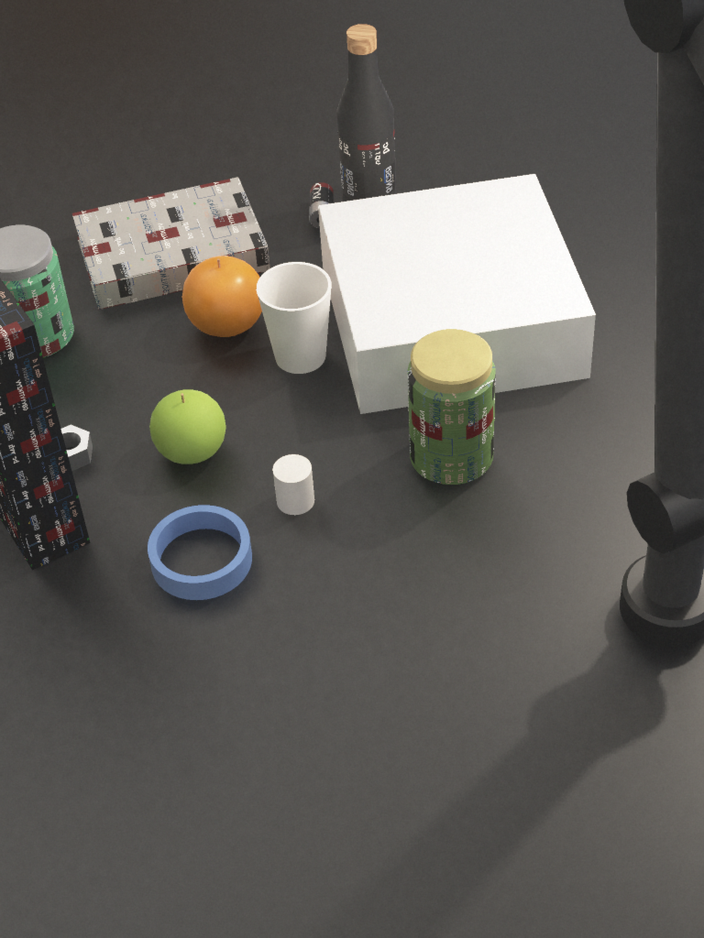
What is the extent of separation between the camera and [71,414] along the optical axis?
1.580 m

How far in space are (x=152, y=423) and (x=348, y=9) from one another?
2.693ft

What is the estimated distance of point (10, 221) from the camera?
1799 mm

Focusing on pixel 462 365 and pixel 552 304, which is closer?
pixel 462 365

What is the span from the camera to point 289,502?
4.801ft

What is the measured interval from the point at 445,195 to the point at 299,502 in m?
0.397

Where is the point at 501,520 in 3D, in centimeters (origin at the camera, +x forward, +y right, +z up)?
(145.9, 13.7, -4.7)

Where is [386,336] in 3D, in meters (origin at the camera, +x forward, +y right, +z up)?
(1.511, 0.033, 0.126)

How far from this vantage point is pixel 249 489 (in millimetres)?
1500

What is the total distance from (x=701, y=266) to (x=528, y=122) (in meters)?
0.822

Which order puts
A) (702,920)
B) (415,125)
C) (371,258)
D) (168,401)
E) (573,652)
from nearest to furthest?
(702,920) → (573,652) → (168,401) → (371,258) → (415,125)

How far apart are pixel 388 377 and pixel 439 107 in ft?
1.703

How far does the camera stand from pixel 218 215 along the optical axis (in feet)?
5.686

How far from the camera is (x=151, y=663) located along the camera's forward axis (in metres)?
1.366

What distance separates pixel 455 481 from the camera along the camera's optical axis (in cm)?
148.1

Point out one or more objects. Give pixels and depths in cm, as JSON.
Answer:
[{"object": "jar", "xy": [37, 284], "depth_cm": 156.8}, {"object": "cylinder", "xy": [293, 485], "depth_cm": 144.5}]

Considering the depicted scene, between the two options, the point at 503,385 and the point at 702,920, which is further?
the point at 503,385

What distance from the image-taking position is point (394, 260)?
158.7cm
